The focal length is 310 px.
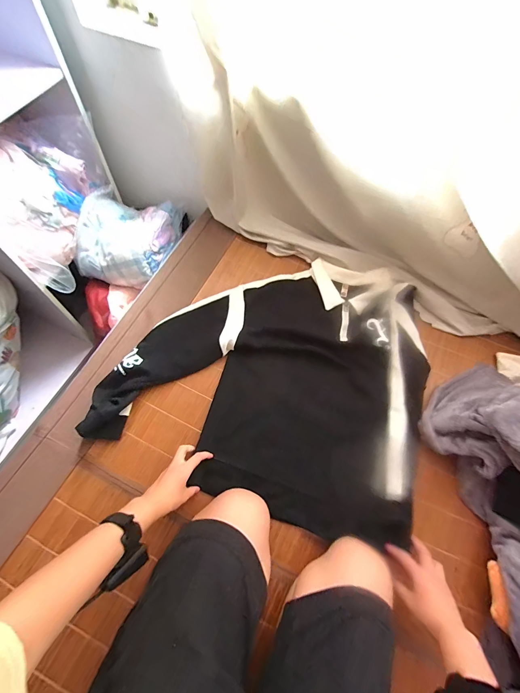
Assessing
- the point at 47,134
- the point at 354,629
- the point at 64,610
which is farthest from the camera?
the point at 47,134

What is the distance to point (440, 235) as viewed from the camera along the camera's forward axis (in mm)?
683

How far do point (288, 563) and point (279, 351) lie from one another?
0.41 meters

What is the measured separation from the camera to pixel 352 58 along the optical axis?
28.95 inches

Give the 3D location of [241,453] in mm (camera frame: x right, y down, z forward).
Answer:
(-39, 224, 657)

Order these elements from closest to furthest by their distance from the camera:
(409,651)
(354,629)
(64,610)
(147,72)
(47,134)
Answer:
(64,610) → (354,629) → (409,651) → (47,134) → (147,72)

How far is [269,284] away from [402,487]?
540 mm

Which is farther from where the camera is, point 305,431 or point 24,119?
point 24,119

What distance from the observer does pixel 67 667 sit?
505 millimetres

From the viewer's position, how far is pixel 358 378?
662mm

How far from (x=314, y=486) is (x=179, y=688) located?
355 millimetres

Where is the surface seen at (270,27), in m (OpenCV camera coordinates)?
(0.023, -0.721, 0.708)

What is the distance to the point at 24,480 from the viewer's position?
636mm

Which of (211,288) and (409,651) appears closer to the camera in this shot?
(409,651)

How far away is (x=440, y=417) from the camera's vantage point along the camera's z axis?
637 millimetres

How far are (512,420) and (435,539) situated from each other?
0.869 feet

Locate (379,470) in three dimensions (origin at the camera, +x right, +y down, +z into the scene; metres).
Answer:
(0.237, 0.245, 0.621)

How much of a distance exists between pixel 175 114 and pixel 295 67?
0.49 meters

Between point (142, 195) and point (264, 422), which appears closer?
point (264, 422)

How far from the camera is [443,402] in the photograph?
0.69 meters

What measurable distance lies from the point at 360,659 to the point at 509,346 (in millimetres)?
728

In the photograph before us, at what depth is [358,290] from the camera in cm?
81.8

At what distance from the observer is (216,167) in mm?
777
